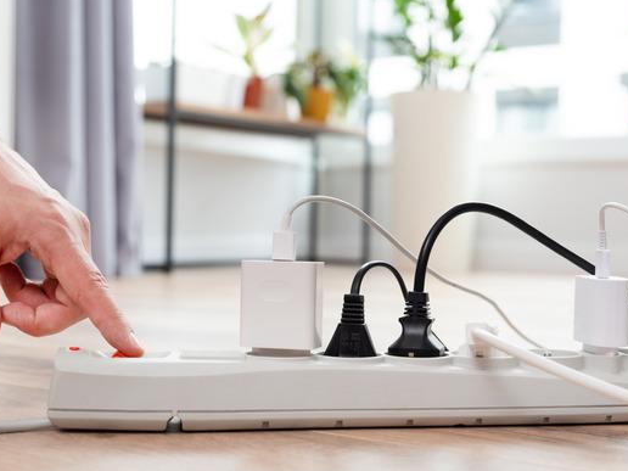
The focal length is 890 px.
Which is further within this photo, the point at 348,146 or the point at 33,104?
the point at 348,146

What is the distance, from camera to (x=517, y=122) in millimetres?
3708

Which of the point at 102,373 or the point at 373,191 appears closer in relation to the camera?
the point at 102,373

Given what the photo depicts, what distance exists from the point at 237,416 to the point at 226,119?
250cm

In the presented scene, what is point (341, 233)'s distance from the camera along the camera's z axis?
12.7 ft

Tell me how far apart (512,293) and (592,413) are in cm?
159

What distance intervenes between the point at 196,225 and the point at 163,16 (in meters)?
0.77

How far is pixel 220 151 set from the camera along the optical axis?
3244mm

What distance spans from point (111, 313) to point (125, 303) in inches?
44.4

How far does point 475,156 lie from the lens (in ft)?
10.7

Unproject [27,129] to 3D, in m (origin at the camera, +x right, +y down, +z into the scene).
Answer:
(-0.74, -0.27, 2.31)

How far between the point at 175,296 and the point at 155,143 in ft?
3.86

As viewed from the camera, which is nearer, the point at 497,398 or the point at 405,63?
the point at 497,398

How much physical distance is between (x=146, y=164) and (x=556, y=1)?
1793 millimetres

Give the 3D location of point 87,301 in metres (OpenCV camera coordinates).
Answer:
(-0.17, 0.05, 0.65)

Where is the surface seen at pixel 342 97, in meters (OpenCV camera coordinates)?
(0.11, -0.53, 3.43)

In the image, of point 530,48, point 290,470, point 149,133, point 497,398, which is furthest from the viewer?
point 530,48

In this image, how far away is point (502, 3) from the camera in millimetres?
3265

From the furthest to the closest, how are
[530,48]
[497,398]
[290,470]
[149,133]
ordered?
[530,48], [149,133], [497,398], [290,470]

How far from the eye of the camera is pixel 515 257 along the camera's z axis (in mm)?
3379

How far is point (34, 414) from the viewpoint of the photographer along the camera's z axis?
71 cm

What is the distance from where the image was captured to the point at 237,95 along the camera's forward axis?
3.27 meters

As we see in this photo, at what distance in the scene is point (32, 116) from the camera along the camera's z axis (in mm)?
2322
